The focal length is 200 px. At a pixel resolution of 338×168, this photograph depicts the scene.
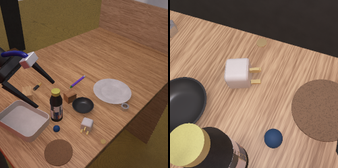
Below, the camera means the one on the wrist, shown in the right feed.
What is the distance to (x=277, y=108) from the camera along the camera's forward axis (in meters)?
0.295

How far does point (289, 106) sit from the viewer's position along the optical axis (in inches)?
11.56

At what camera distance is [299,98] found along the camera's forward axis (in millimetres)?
292

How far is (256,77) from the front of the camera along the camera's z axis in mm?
324

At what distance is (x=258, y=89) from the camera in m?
0.314

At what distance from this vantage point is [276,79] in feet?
1.040

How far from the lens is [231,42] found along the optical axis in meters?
0.366

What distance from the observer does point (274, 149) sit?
27.1 centimetres

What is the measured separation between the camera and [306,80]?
308 millimetres
